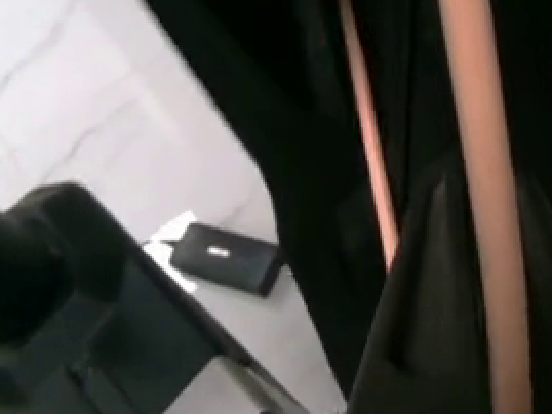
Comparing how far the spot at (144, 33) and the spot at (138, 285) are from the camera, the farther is the spot at (144, 33).
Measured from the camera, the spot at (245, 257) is 4.2 feet away.
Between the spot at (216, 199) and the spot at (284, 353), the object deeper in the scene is the spot at (216, 199).
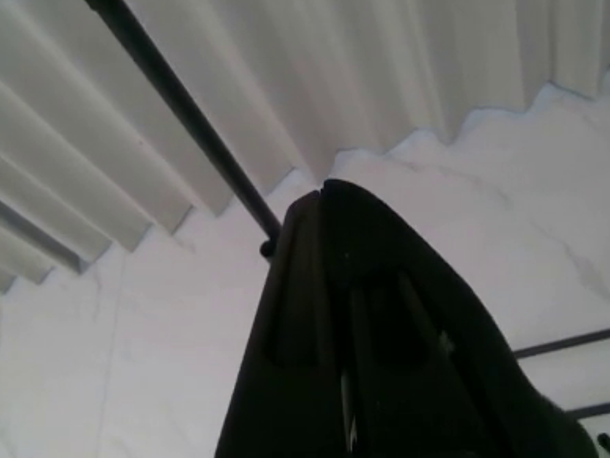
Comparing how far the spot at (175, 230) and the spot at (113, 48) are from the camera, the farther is the spot at (175, 230).
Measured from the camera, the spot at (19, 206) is 4.9 feet away.
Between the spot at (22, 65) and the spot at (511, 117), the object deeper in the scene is the spot at (511, 117).
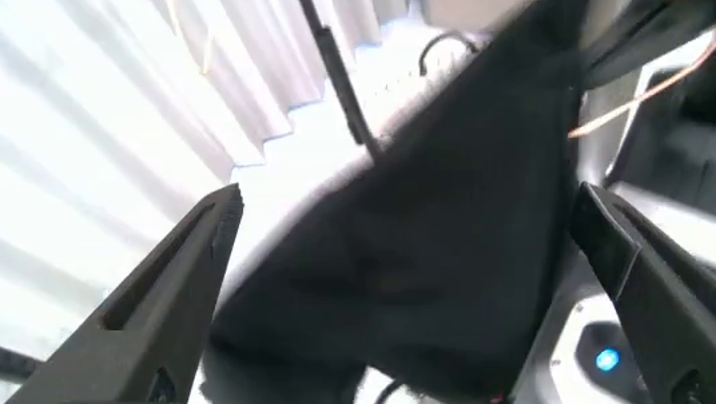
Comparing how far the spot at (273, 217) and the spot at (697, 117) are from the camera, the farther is the spot at (273, 217).
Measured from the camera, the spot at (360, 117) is 3.1 feet away.
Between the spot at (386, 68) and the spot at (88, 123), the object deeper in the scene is the spot at (386, 68).
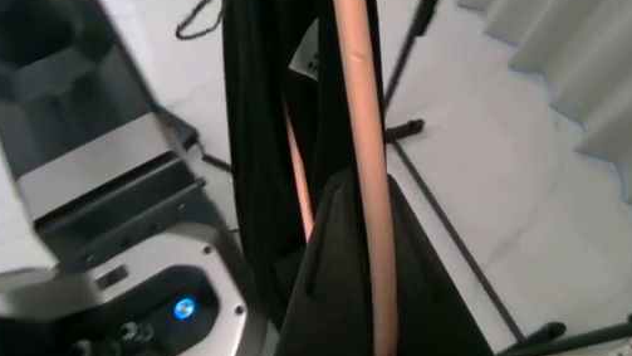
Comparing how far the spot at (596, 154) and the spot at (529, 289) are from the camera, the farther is the spot at (596, 154).
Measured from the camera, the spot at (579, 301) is 3.7 feet away.
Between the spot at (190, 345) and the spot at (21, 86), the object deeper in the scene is the spot at (21, 86).
